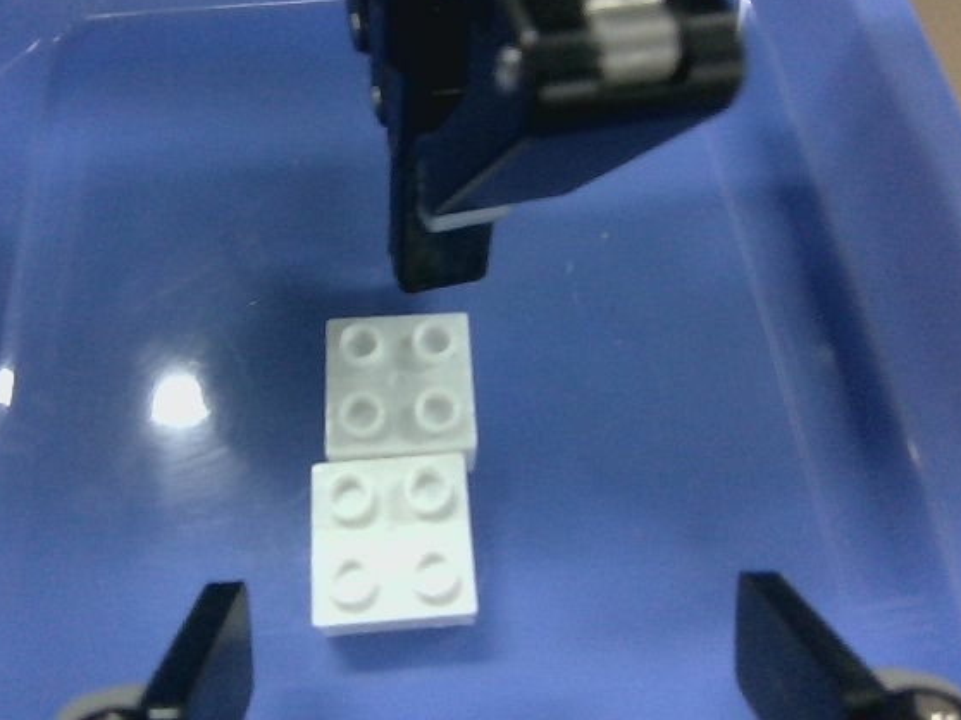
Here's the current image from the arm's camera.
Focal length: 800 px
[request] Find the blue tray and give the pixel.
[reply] (31, 238)
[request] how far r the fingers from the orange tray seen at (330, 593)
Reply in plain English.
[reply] No orange tray in view, so I can't say.
